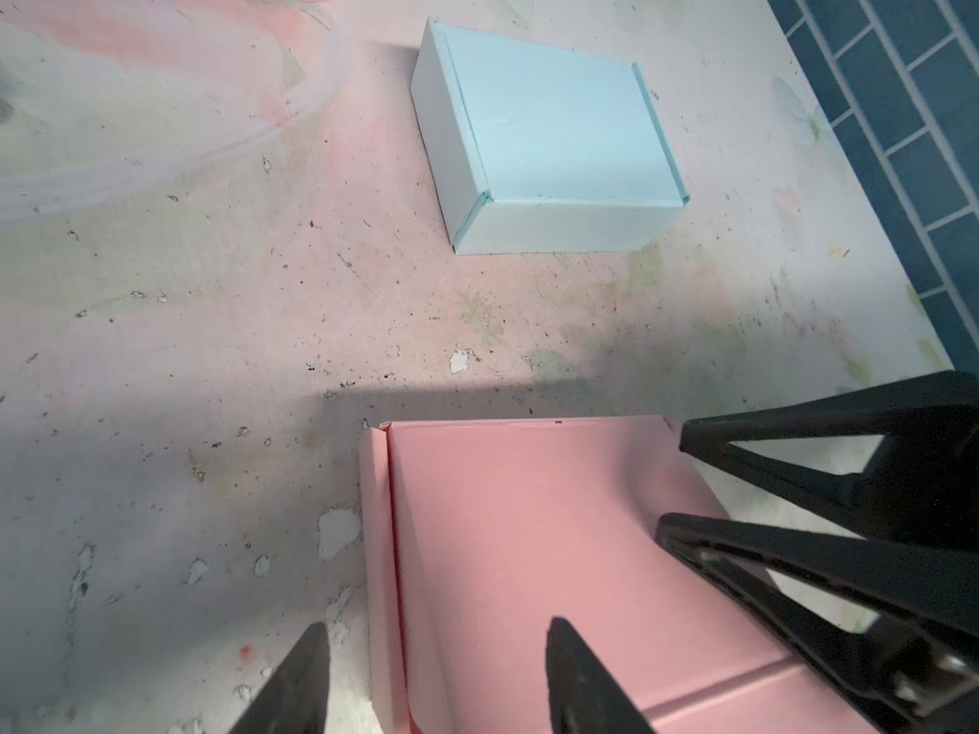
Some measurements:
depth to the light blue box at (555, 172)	225 millimeters
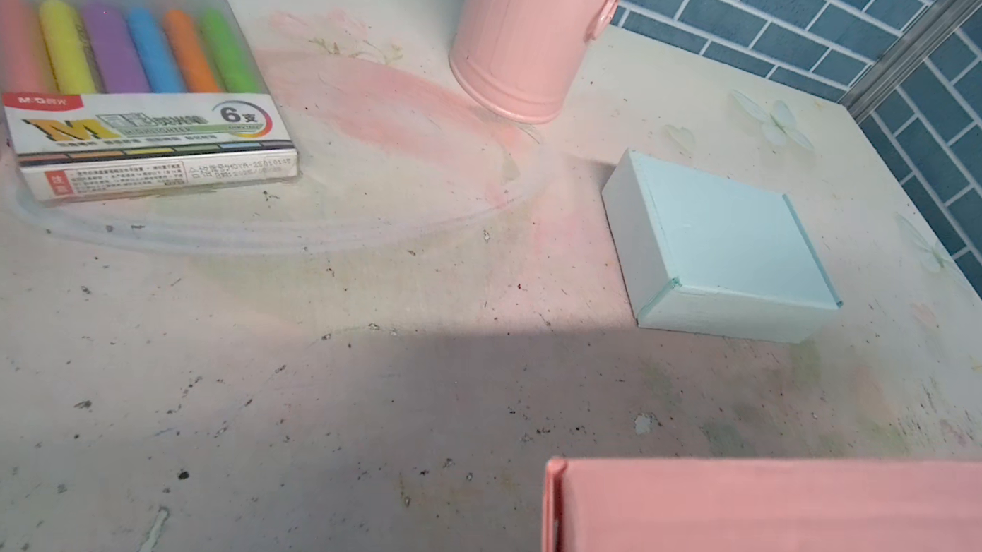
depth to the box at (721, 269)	298 millimeters
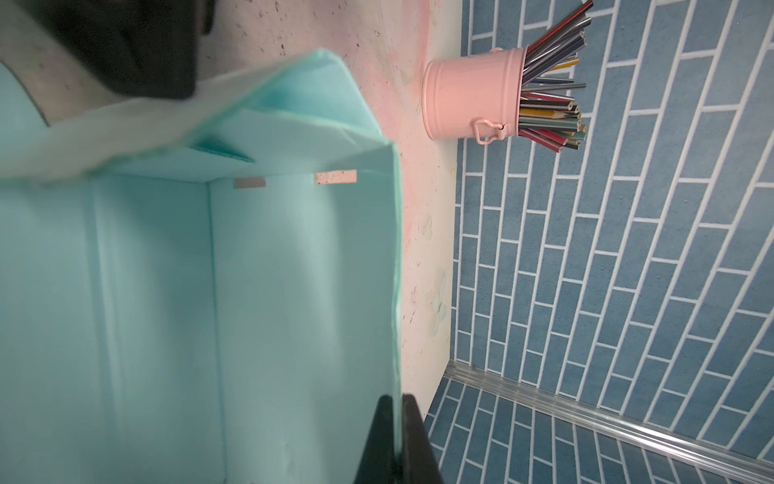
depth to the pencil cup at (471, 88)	326 millimeters
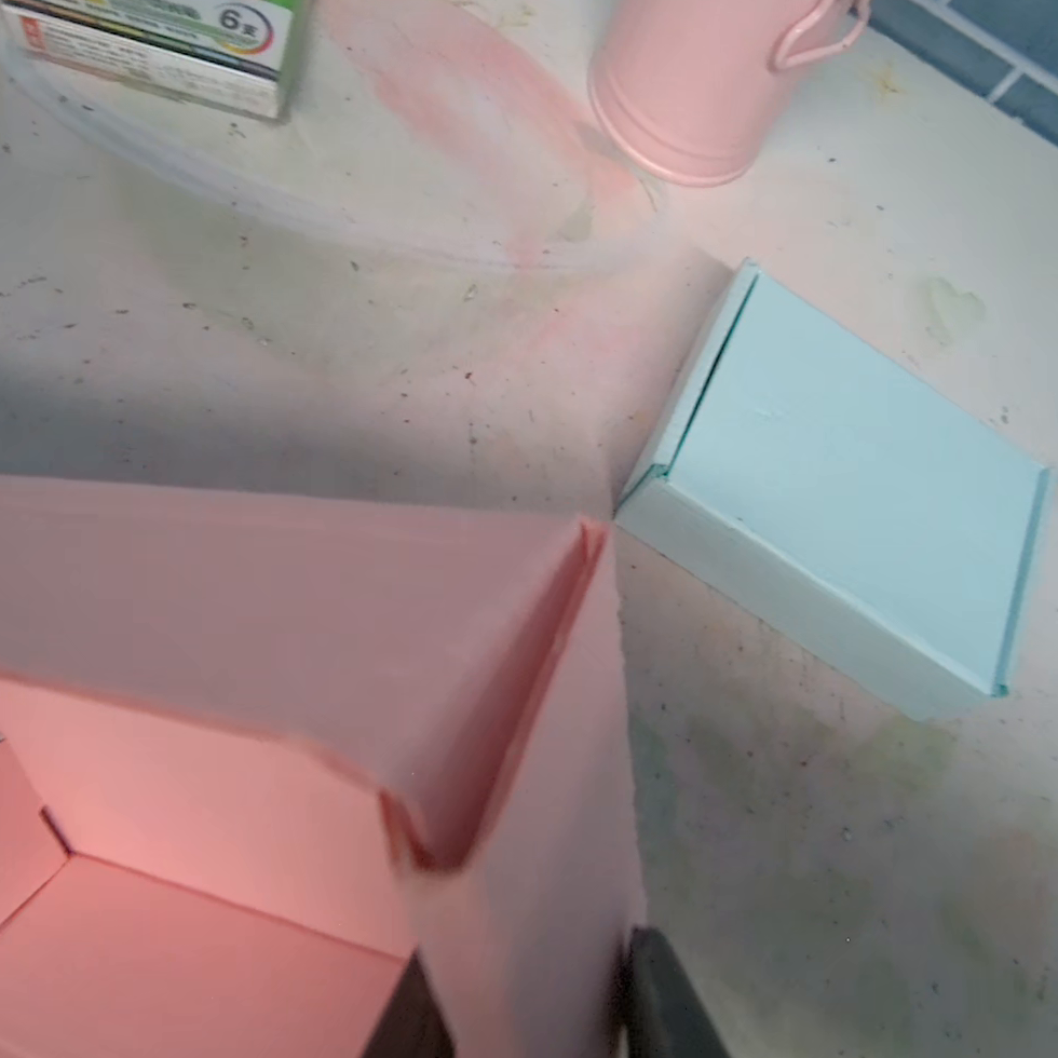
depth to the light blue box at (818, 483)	273 millimeters
